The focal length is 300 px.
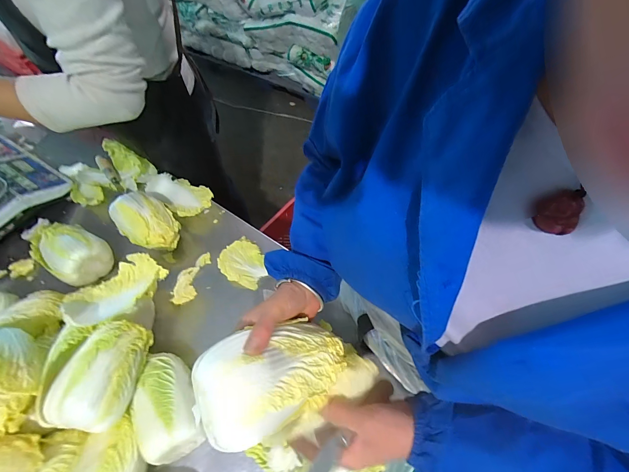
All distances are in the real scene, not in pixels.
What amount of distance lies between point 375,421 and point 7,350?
0.515 meters

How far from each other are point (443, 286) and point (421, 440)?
7.39 inches

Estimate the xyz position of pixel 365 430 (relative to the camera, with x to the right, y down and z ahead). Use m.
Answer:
(0.051, 0.194, 0.304)

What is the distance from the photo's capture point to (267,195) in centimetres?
172.4

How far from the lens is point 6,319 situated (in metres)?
0.515

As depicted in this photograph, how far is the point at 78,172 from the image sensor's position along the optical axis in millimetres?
763

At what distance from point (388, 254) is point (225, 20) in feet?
6.785

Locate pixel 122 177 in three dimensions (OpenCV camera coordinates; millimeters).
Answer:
(-488, -149, 786)

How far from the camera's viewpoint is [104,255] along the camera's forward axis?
2.036ft

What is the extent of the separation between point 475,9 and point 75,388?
569 mm

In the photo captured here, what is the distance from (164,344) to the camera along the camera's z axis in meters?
0.604

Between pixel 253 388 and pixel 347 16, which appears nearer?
pixel 253 388

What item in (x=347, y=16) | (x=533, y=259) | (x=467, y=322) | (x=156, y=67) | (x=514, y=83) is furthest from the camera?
(x=347, y=16)

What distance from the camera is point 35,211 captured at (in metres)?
0.701

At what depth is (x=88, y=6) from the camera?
39.6 centimetres

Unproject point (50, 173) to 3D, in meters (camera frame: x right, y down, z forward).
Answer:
(-0.636, -0.151, 0.748)

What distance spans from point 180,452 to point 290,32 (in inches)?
71.94

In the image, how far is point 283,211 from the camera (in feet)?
4.036

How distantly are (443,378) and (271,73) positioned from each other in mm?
2134

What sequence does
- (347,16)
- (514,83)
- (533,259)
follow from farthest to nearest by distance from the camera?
(347,16) → (533,259) → (514,83)

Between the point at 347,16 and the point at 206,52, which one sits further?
the point at 206,52

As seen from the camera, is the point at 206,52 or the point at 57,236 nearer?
the point at 57,236

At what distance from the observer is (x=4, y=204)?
64.3 cm
